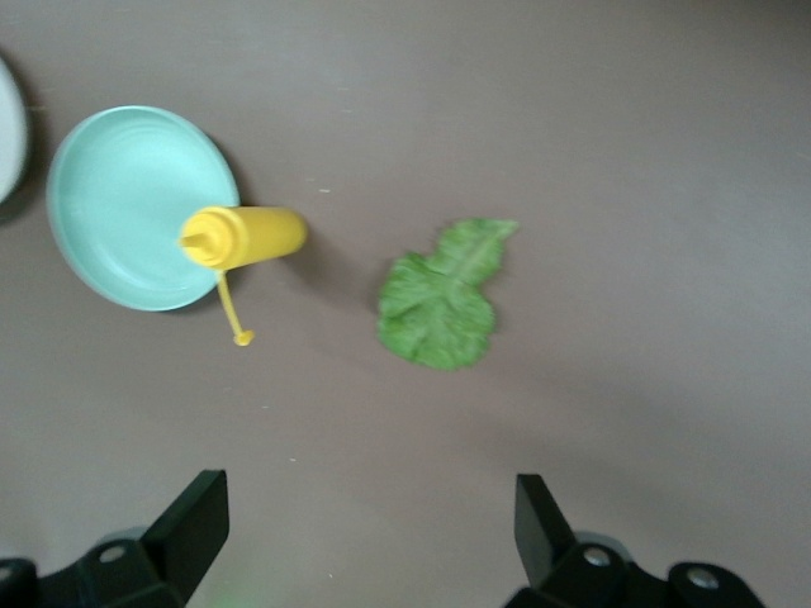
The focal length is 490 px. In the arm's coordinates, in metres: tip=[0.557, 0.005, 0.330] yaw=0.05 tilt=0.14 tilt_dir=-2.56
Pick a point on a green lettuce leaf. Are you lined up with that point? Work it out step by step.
Green lettuce leaf: at (437, 322)
Going straight down, the gripper lands at: (435, 305)
Error right in the picture ≈ 0.002 m
Error up in the picture ≈ -0.016 m
Picture right, in the arm's axes = (cos(yaw), sin(yaw)) = (cos(0.05), sin(0.05)) = (0.999, 0.050)
Picture up, in the arm's axes = (-sin(yaw), cos(yaw)) = (-0.050, 0.999)
Move = error right · picture right + error up · picture up = 0.002 · (0.999, 0.050) + (-0.016) · (-0.050, 0.999) = (0.003, -0.016) m
Goal = tip + move = (0.557, 0.005) + (0.003, -0.016) = (0.560, -0.011) m
Length of the move = √(0.003² + (-0.016)²) = 0.016 m
Lined up (within 0.02 m)? 0.016 < 0.02, so yes
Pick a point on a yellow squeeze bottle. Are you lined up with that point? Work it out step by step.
Yellow squeeze bottle: at (223, 240)
Going straight down, the gripper lands at: (435, 305)
Error right in the picture ≈ -0.141 m
Error up in the picture ≈ 0.072 m
Picture right, in the arm's axes = (cos(yaw), sin(yaw)) = (cos(0.05), sin(0.05)) = (0.999, 0.050)
Picture up, in the arm's axes = (-sin(yaw), cos(yaw)) = (-0.050, 0.999)
Move = error right · picture right + error up · picture up = -0.141 · (0.999, 0.050) + 0.072 · (-0.050, 0.999) = (-0.144, 0.065) m
Goal = tip + move = (0.557, 0.005) + (-0.144, 0.065) = (0.413, 0.070) m
Length of the move = √((-0.144)² + 0.065²) = 0.158 m
Lined up (within 0.02 m)? 0.158 ≥ 0.02, so no
